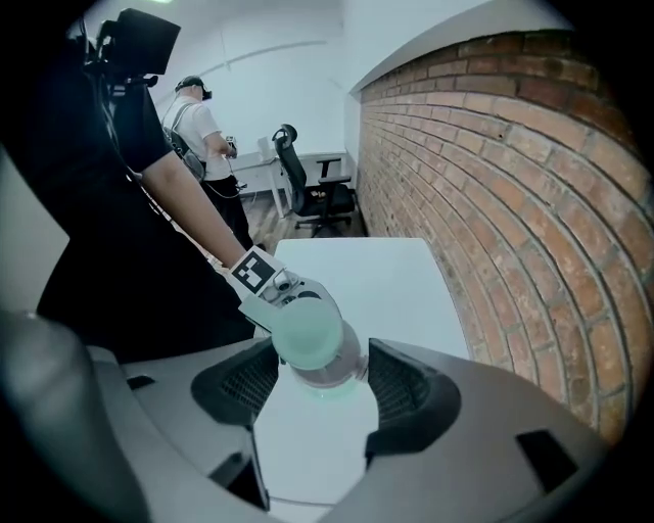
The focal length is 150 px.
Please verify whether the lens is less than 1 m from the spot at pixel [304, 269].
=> yes
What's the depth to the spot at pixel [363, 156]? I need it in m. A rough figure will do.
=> 1.52 m
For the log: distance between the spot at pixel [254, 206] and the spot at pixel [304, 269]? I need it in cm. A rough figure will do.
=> 223 cm
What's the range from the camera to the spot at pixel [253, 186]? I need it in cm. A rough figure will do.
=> 233 cm
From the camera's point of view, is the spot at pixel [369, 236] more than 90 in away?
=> no
